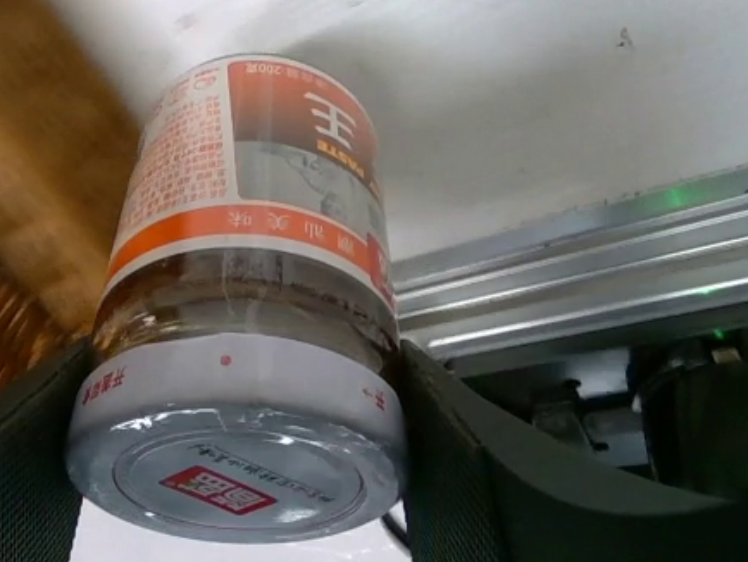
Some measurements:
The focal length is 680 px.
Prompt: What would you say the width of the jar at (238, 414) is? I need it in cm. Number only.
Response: 5.5

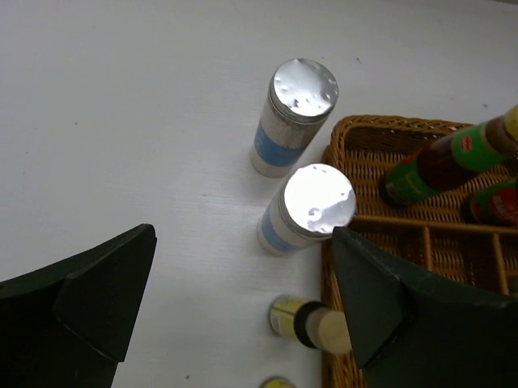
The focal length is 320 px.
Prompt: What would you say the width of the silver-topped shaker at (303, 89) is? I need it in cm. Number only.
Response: 5.3

